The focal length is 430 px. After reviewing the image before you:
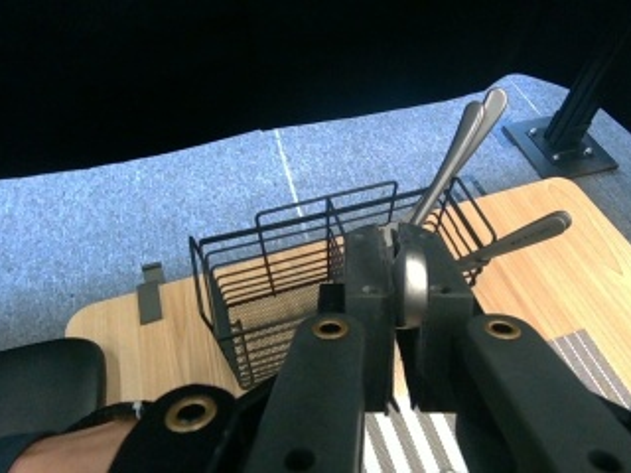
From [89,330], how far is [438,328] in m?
0.424

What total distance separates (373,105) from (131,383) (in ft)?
3.507

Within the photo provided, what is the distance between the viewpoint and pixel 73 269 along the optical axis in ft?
4.004

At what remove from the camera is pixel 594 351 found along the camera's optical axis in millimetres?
393

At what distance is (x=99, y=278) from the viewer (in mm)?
1199

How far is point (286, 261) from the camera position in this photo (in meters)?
0.456

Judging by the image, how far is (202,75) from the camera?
1.012m

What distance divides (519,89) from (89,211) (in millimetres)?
1648

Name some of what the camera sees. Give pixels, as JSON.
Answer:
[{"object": "wire cutlery basket", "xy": [296, 276]}]

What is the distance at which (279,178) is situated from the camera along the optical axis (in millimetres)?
1421

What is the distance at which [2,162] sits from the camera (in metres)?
1.077

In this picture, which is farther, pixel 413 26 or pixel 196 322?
pixel 413 26

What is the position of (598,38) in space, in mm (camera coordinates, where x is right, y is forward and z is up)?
(814, 1162, 571)

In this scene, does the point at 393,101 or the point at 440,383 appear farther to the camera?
the point at 393,101

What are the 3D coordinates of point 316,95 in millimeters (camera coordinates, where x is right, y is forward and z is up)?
(5, 1164, 383)

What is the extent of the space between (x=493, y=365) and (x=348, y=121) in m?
1.594

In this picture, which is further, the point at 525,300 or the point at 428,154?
the point at 428,154

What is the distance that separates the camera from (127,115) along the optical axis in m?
1.049
